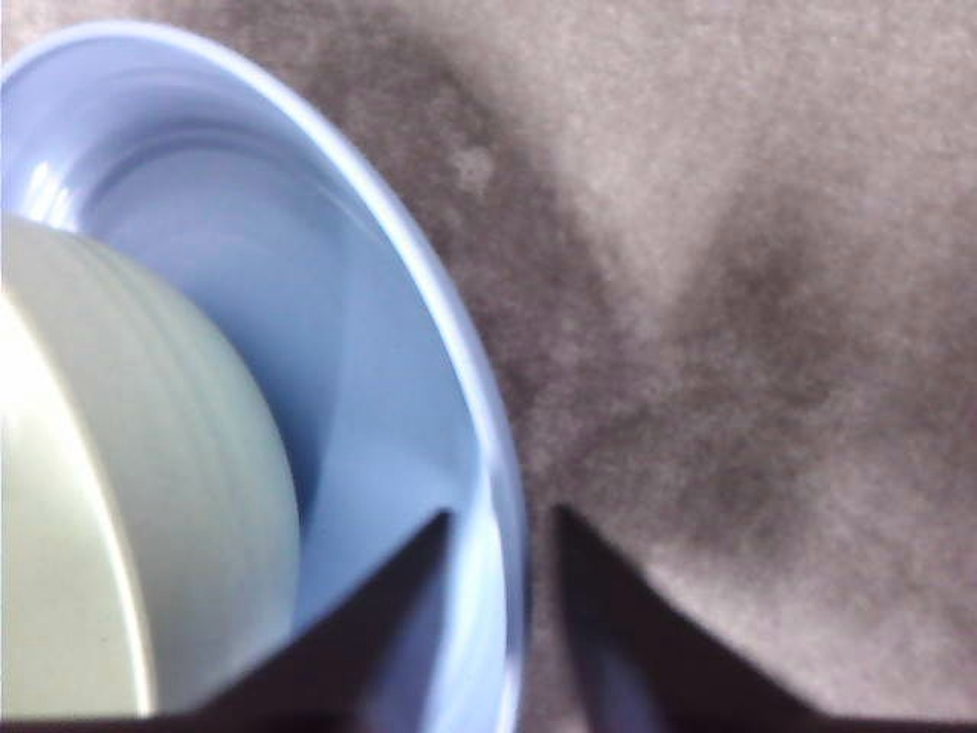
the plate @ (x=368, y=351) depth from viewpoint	137 mm
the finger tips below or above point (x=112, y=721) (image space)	above
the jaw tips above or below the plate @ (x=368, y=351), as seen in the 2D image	below
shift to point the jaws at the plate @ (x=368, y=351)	left by 27 mm, up by 25 mm
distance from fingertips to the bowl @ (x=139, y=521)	58 mm
